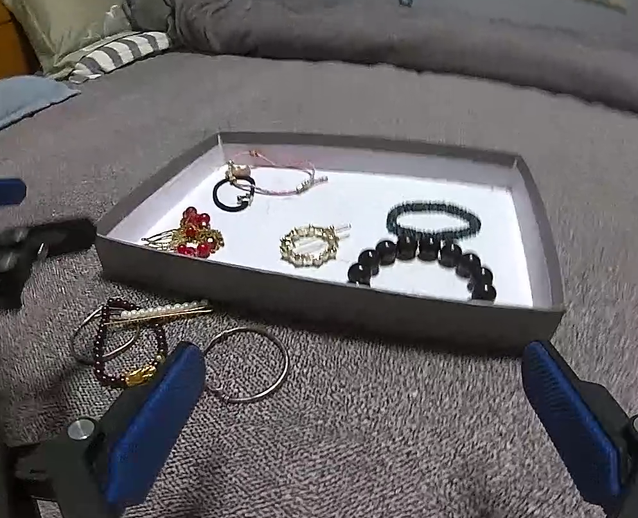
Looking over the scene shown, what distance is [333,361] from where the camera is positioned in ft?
0.625

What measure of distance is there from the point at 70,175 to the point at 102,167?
0.043 metres

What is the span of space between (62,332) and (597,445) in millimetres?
267

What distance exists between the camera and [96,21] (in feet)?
2.897

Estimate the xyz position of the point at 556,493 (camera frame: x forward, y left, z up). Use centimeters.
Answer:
(11.8, -9.2, -9.8)

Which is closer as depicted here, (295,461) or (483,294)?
(295,461)

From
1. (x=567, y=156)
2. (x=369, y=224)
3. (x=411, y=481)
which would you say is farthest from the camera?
(x=567, y=156)

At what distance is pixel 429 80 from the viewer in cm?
65.2

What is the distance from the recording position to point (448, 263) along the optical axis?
9.57 inches

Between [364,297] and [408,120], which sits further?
[408,120]

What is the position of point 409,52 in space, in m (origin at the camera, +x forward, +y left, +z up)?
(0.709, -0.177, 0.420)

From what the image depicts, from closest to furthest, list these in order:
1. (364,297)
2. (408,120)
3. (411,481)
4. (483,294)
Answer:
(411,481) < (364,297) < (483,294) < (408,120)

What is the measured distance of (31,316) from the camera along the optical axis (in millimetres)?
218

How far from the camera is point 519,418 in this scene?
151mm

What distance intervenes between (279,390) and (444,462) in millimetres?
81

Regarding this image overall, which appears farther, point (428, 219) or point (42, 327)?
point (428, 219)

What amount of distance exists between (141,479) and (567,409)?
0.096 meters

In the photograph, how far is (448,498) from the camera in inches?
4.99

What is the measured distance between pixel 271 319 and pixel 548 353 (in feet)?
0.502

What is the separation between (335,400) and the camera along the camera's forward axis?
0.172 metres

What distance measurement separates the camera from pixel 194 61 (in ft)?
2.824

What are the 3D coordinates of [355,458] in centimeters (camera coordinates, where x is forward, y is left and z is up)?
(14.6, -1.3, -8.2)

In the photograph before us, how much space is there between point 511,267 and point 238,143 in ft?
0.898
